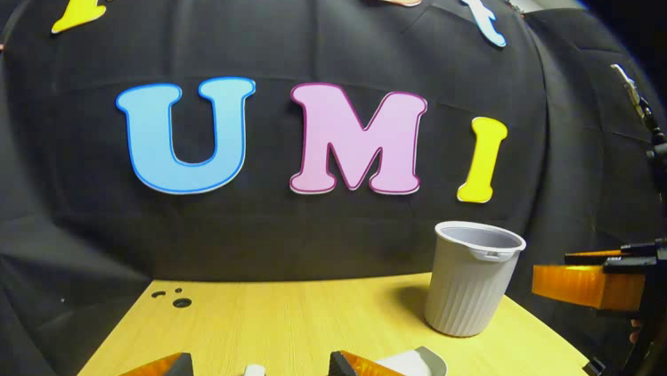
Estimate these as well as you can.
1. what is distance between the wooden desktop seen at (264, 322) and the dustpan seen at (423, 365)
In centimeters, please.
Roughly 38.6 cm
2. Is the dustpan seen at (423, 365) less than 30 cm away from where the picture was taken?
No
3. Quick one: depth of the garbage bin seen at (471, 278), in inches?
Roughly 20.3 in
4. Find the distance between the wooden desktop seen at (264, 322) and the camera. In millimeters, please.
Roughly 588 mm
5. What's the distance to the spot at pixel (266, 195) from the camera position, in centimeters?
Roughly 69.1 cm
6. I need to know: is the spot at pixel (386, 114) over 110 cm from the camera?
No
